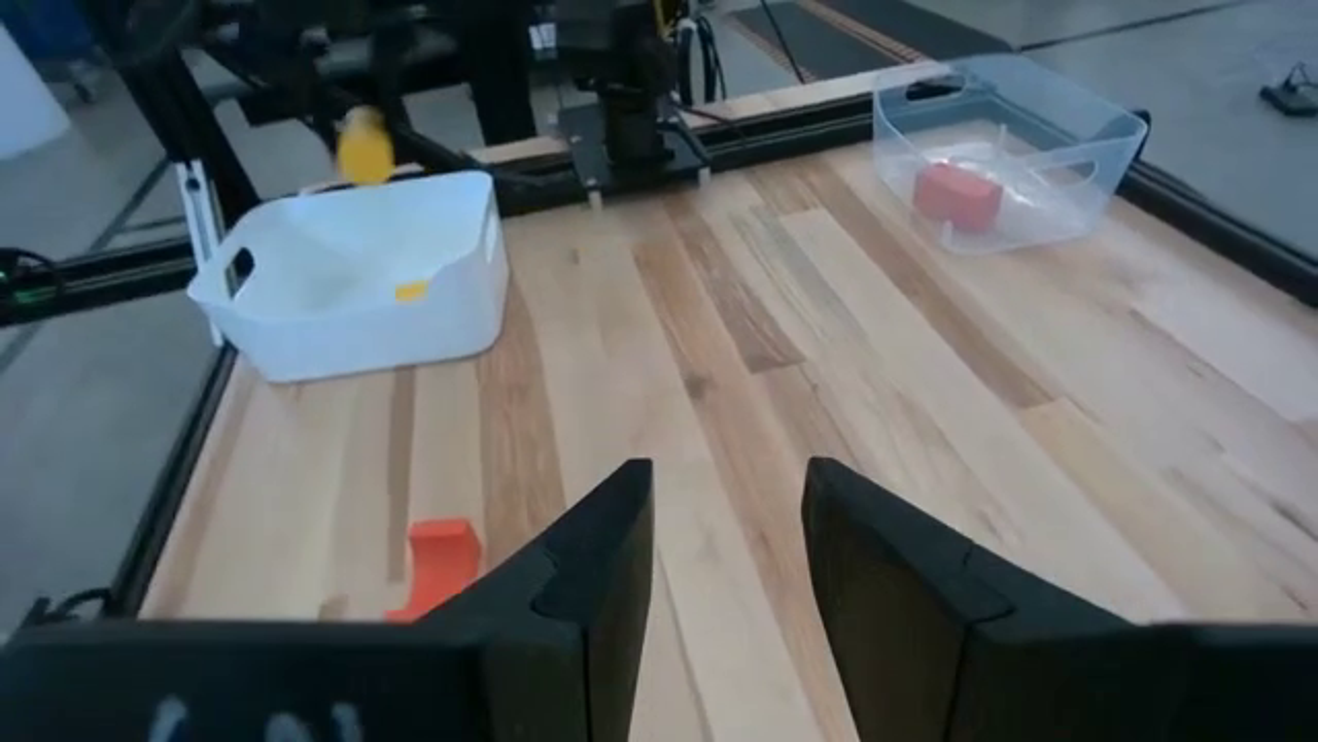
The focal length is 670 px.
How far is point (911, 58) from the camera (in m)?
3.412
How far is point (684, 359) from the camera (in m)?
0.456
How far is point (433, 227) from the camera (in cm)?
53.7
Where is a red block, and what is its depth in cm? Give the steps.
Pixel: (958, 196)
Edges: (917, 183), (997, 211)
Size in the image = √((997 - 917)² + (211 - 183)²) = 85 px
Physical size ≈ 6.5 cm
Distance = focal length · physical size / size in the image = 670 · 6.5 / 85 = 51.2 cm
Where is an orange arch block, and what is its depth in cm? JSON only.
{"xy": [445, 545], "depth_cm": 33.1}
